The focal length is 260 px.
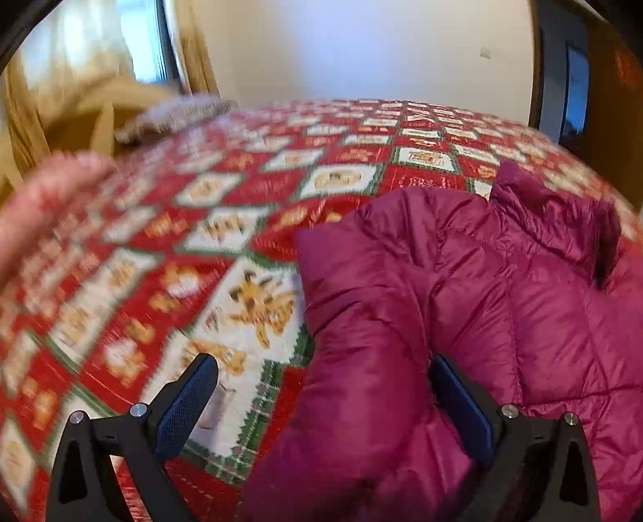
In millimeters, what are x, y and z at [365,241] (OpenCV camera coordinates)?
(23, -10, 137)

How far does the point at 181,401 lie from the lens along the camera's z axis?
0.223 feet

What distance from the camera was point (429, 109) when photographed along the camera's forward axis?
28.81 inches

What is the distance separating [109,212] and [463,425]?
532 millimetres

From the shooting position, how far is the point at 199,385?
8.4 cm

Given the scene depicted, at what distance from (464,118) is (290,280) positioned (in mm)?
817

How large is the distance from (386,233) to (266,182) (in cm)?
20.9

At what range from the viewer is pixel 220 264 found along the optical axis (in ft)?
0.640

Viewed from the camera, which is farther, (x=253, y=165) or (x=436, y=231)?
(x=253, y=165)

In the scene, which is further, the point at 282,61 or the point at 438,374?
the point at 282,61

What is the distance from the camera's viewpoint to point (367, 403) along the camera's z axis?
74mm

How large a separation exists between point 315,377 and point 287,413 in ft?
0.104

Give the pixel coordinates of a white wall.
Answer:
[362, 43]

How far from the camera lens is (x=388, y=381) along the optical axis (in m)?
0.081

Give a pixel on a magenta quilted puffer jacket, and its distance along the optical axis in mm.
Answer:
(508, 294), 119 mm

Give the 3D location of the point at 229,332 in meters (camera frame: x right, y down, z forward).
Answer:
(-0.054, 0.041, 0.140)

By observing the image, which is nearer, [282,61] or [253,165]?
[253,165]

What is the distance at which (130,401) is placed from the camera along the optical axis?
0.347 feet

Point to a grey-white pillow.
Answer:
[174, 116]

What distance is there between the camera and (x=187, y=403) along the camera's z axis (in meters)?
0.072
